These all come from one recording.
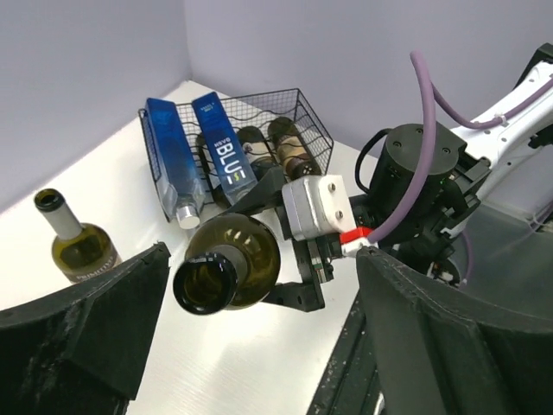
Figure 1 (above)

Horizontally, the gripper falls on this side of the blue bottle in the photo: right
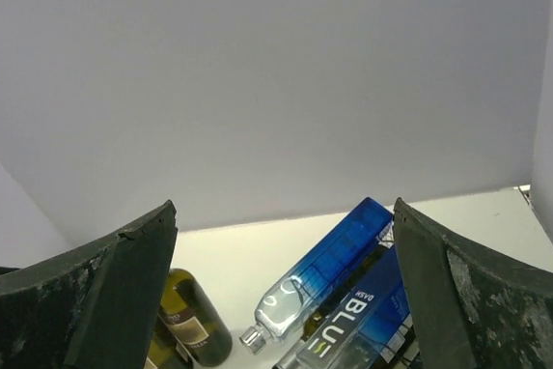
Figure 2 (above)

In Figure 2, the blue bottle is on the right.
